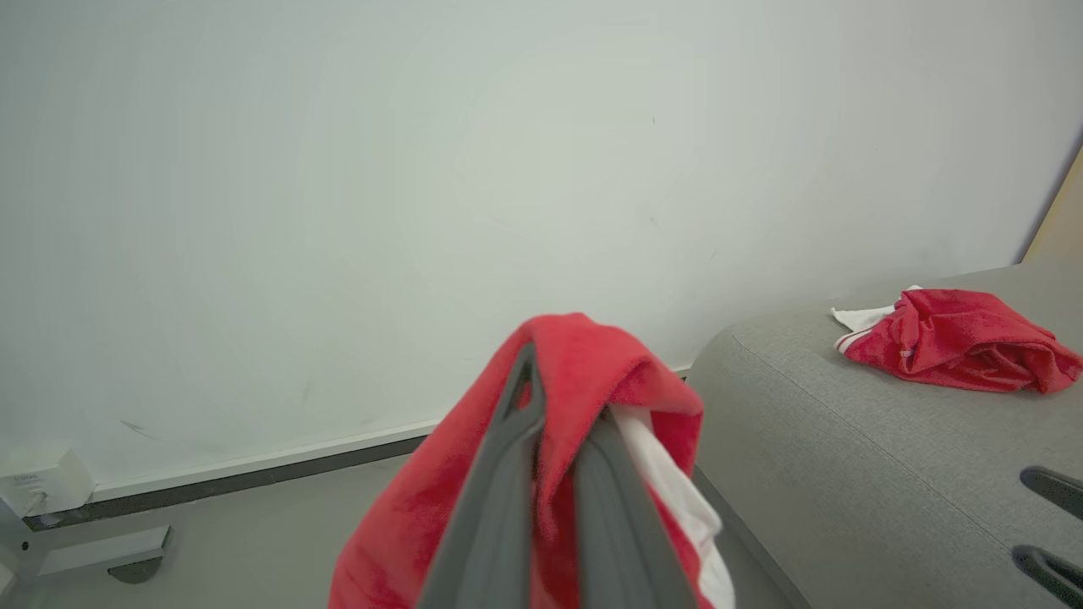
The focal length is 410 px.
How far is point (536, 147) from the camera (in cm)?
63.8
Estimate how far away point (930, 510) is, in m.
0.373
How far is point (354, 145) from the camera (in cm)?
55.8
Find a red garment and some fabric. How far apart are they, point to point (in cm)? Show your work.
Red garment: pixel (953, 341), depth ≈ 43.4 cm
Fabric: pixel (863, 463), depth ≈ 42.8 cm
Difference across the image ≈ 16.9 cm
Depth difference = 43.4 − 42.8 = 0.6 cm
Distance = √(difference across the image² + depth difference²) = √(16.9² + 0.6²) = 16.9 cm
